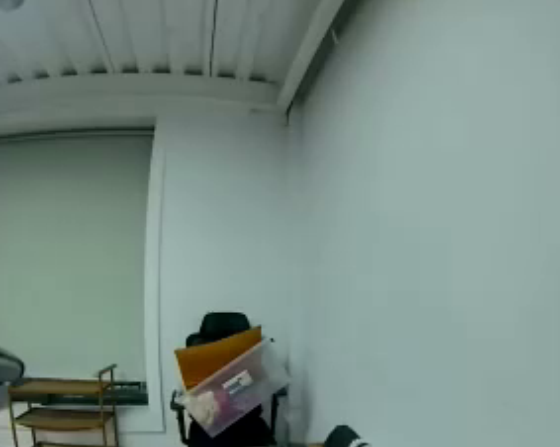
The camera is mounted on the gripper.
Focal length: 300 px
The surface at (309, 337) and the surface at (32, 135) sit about 2.7 meters from each other.
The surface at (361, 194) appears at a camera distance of 1.3 meters.
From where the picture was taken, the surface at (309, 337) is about 1.7 meters away.
